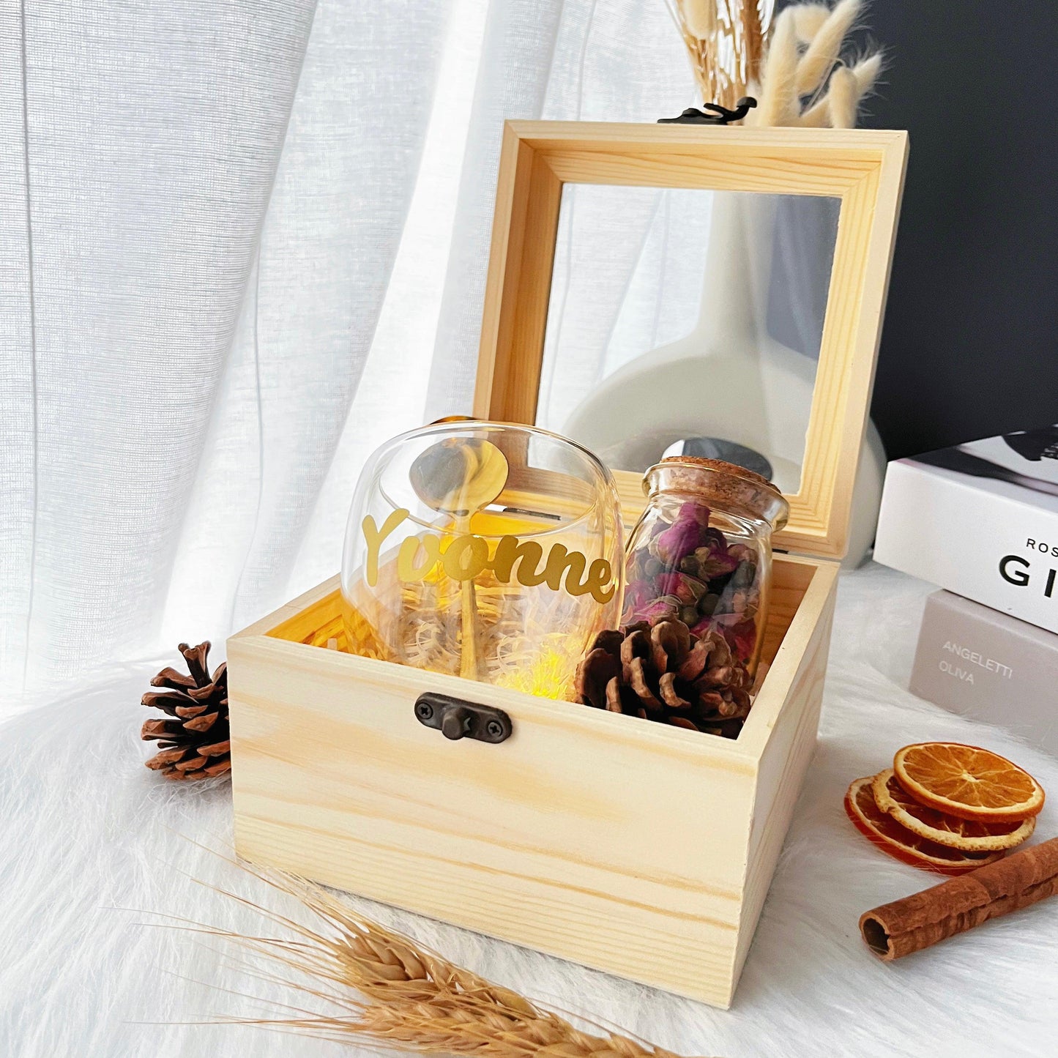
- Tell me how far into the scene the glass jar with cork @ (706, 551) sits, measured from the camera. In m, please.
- About 0.546 m
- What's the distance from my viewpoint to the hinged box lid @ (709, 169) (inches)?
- About 24.4 in
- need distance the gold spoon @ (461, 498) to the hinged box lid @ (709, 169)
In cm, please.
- About 18.3 cm
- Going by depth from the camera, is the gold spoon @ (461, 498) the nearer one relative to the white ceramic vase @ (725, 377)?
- Yes
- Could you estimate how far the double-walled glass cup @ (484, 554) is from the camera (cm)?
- About 50.0 cm
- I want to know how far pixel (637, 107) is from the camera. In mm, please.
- About 866 mm
